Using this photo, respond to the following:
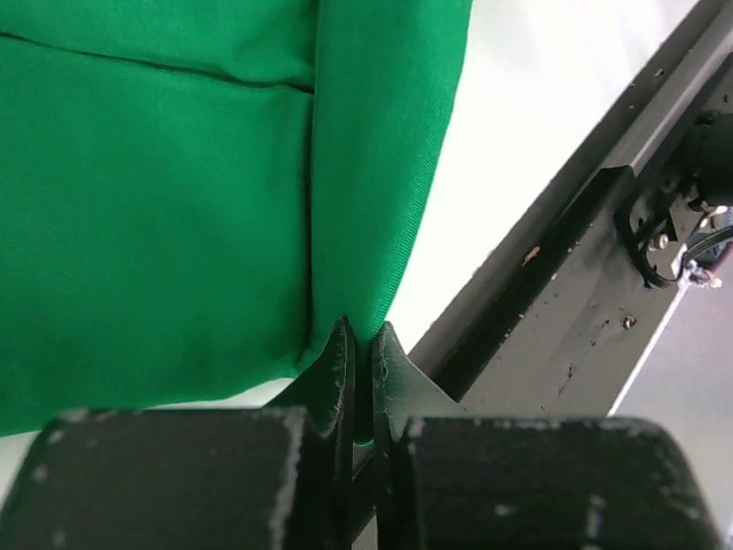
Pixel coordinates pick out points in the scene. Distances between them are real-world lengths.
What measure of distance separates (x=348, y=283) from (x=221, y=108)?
7.1 cm

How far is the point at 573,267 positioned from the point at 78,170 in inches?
9.59

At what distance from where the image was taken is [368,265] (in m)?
0.14

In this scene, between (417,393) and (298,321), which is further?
(298,321)

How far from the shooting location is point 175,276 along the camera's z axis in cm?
14.3

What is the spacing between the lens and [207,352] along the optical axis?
15.1 cm

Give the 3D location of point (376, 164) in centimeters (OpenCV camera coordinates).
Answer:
(0.2, -3.6, 14.2)

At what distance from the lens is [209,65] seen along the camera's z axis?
5.58 inches

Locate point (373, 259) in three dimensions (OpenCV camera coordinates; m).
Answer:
(0.001, -0.006, 0.141)

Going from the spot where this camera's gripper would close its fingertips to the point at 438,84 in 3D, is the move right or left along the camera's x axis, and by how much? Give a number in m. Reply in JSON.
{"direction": "right", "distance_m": 0.023}

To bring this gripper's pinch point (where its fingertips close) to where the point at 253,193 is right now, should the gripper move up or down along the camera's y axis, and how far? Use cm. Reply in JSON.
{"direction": "up", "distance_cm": 4.7}

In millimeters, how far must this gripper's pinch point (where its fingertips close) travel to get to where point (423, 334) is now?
62

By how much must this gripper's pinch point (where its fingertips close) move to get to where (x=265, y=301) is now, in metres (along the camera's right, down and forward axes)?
(-0.036, -0.009, 0.010)

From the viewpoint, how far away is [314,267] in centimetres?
15.7

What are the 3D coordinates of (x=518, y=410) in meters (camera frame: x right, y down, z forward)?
(0.081, 0.073, 0.246)

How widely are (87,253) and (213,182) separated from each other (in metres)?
0.04

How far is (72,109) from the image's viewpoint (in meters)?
0.12

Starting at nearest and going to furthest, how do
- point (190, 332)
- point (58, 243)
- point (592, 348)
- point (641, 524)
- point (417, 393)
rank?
point (641, 524) < point (417, 393) < point (58, 243) < point (190, 332) < point (592, 348)

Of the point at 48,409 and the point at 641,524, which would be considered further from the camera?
the point at 48,409

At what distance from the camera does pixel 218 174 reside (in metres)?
0.15

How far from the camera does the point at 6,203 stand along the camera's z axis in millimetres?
117

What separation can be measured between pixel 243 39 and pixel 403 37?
5.2 centimetres

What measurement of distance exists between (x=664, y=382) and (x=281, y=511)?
401 millimetres

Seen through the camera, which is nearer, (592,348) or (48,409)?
(48,409)

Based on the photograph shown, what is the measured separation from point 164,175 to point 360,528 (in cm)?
16.6

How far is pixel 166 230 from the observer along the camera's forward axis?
0.14 meters

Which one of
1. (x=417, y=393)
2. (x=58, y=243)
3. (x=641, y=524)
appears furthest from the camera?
(x=58, y=243)
